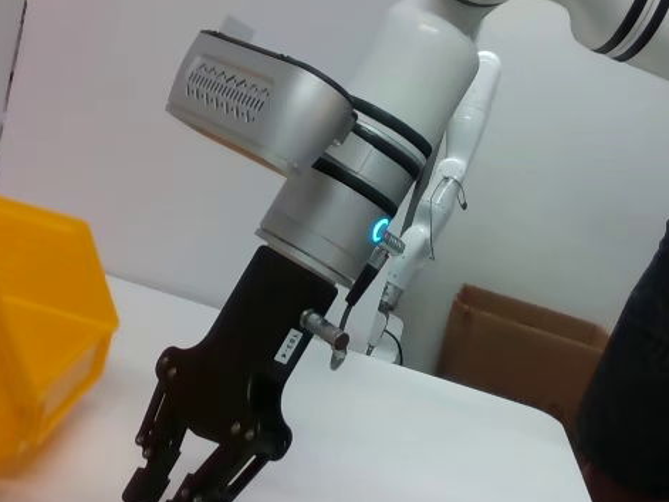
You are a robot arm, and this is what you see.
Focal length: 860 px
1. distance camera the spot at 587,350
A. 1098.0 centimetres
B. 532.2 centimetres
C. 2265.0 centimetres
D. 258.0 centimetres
D. 258.0 centimetres
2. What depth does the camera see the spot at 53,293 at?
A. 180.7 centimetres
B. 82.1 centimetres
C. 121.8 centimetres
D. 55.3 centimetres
D. 55.3 centimetres
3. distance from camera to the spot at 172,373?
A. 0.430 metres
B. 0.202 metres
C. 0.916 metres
A. 0.430 metres
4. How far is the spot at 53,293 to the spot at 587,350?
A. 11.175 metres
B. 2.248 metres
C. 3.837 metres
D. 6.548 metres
B. 2.248 metres
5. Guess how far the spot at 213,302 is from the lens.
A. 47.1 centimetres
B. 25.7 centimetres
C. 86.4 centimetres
C. 86.4 centimetres
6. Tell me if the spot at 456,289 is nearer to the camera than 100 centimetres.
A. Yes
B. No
B. No
